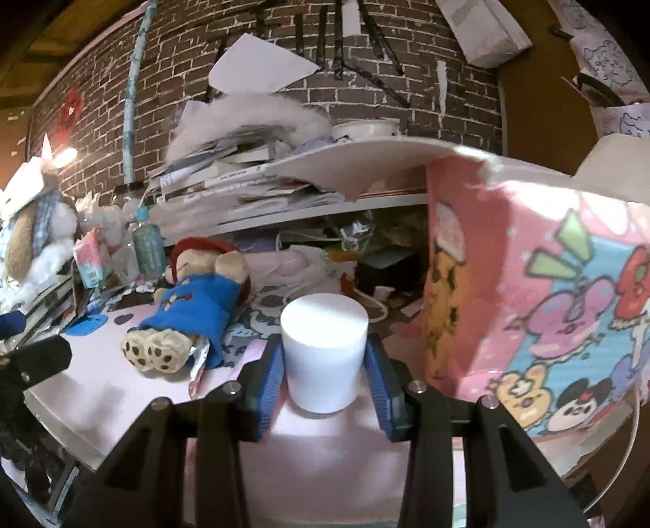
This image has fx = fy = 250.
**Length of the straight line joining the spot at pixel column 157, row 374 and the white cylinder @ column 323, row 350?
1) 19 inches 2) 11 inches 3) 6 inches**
3

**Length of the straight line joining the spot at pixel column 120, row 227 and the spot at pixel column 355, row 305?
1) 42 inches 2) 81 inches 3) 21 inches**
3

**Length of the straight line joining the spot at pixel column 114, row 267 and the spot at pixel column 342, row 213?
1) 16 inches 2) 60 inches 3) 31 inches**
1

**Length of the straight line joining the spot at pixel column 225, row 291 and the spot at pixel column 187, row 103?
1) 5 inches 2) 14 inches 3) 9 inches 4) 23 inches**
4

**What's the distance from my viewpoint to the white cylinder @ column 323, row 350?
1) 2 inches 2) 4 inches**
2

